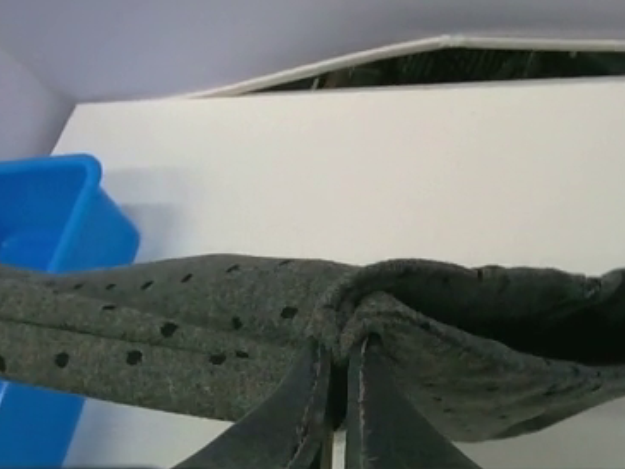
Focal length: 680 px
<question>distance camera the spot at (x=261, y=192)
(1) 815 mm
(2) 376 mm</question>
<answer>1</answer>
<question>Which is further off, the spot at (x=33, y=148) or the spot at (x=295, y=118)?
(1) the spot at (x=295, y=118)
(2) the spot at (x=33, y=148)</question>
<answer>2</answer>
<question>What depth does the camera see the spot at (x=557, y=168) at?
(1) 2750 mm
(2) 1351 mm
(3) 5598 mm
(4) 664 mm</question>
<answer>4</answer>
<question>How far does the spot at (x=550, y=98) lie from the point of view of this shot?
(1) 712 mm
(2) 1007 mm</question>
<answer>1</answer>
